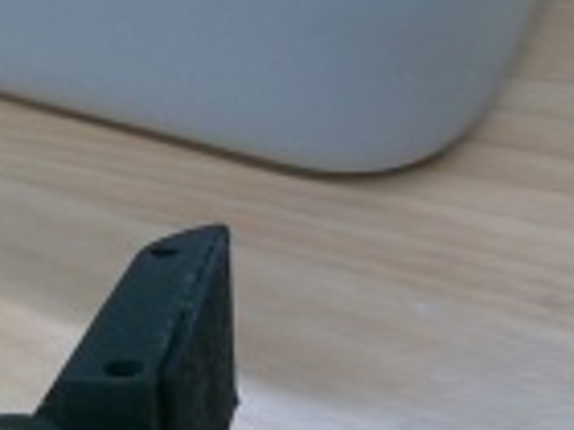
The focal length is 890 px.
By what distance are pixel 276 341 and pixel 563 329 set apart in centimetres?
4.8

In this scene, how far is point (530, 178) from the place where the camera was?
170 mm

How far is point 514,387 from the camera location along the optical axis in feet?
0.46

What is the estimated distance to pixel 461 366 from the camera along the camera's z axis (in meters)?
0.14

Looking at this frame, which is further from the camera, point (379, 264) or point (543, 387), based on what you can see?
point (379, 264)

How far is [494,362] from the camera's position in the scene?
0.14 m

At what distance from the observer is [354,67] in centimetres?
14.9

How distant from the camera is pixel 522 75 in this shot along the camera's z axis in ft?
0.63

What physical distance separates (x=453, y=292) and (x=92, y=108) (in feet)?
0.28

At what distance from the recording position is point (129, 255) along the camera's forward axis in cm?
16.7

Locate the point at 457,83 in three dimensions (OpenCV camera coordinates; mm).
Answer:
(30, -23, 158)

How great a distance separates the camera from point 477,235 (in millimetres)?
161

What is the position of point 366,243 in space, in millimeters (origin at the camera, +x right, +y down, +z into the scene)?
(15, 5, 163)

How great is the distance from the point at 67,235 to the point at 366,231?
0.186 feet

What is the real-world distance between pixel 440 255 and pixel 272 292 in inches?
1.21

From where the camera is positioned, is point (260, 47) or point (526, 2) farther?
point (526, 2)

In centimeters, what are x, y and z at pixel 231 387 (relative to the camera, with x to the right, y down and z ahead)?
(-0.7, 2.1, 10.8)

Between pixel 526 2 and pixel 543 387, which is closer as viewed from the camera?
pixel 543 387

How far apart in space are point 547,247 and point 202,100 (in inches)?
2.69

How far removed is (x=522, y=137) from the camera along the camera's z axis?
0.18 meters

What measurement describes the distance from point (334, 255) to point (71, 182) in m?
0.06
